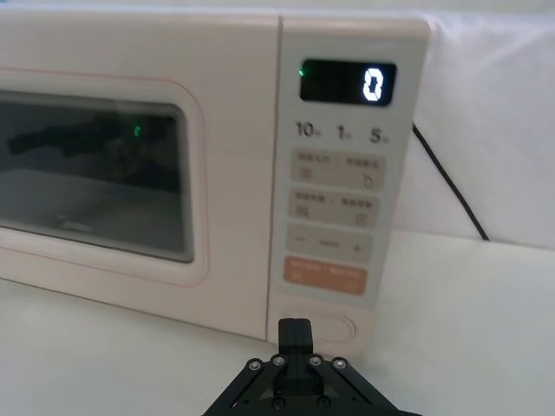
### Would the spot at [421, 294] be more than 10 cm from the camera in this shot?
yes

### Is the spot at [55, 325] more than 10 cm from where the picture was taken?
yes

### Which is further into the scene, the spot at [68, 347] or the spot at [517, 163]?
spot at [517, 163]

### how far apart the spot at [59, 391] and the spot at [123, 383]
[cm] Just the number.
4.3

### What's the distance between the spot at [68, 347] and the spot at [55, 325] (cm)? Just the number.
3.2

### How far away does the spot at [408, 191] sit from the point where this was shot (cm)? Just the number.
50.6

